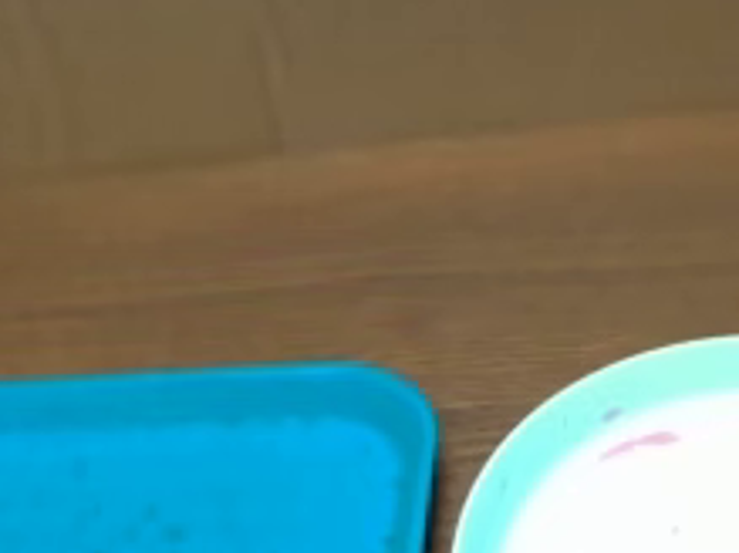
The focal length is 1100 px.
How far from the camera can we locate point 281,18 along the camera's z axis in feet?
2.021

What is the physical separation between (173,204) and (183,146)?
64 millimetres

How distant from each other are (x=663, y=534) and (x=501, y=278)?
181mm

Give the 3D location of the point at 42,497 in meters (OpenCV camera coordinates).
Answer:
(-0.117, 0.078, 0.406)

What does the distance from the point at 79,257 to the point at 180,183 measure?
0.281ft

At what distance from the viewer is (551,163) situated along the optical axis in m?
0.577

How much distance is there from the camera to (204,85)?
644 mm

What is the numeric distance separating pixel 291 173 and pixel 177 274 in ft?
0.356

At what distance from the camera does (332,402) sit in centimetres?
41.2

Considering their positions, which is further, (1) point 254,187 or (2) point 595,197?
(1) point 254,187

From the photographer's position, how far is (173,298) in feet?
1.717

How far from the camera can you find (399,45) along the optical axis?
61.4 centimetres

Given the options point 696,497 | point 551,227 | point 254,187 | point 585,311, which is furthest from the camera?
point 254,187

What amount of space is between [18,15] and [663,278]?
404mm

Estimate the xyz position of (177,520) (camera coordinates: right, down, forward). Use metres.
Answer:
(-0.065, 0.082, 0.383)

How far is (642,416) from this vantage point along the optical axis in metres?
0.353

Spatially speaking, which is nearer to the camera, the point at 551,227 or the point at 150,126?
the point at 551,227

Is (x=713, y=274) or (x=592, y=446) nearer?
(x=592, y=446)

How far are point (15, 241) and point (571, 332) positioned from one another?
323 millimetres

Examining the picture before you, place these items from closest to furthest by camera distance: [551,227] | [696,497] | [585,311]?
[696,497]
[585,311]
[551,227]

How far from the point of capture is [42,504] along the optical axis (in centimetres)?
40.4

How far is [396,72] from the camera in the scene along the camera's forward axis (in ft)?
2.042

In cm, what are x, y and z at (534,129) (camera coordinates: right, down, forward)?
(9.5, -8.4, 61.9)
